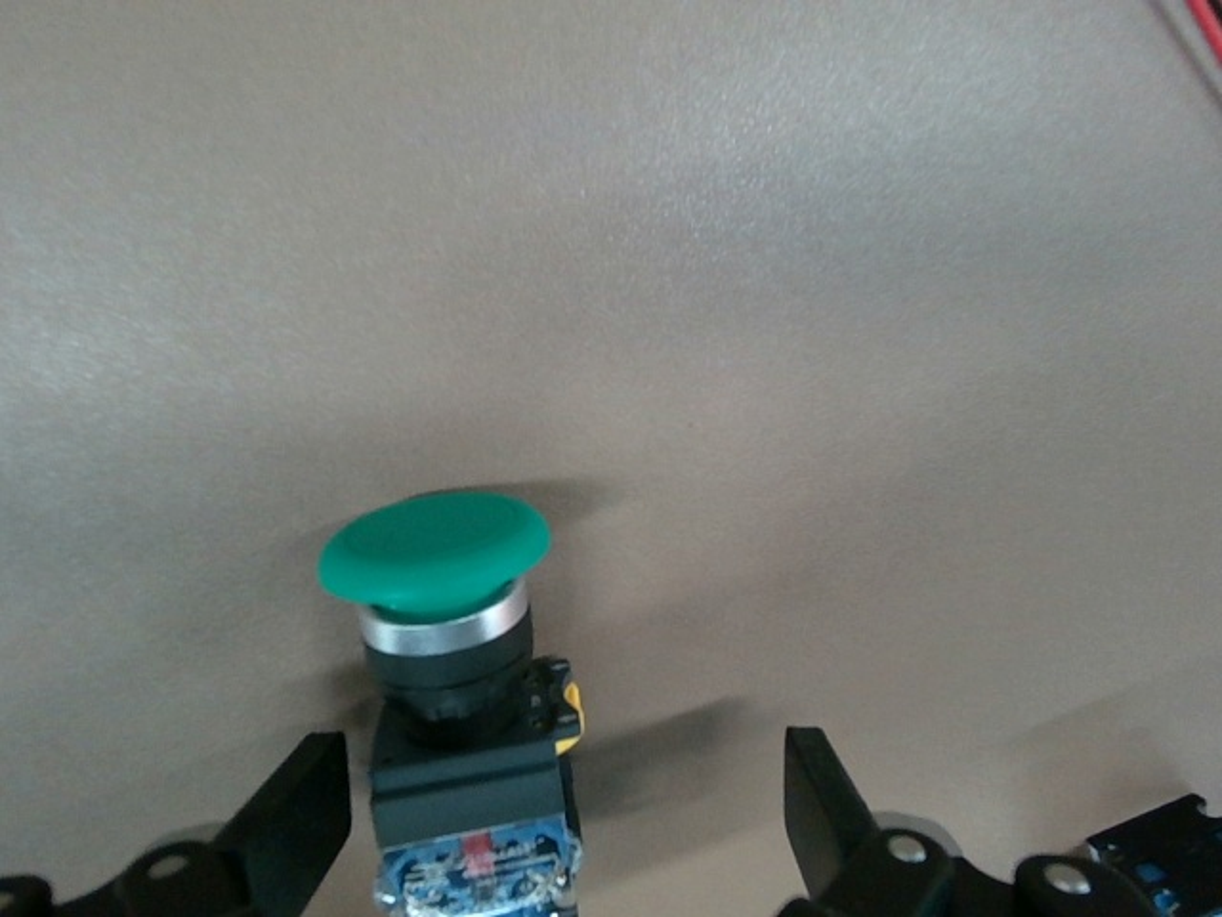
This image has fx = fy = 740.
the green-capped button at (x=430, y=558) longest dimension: 4cm.
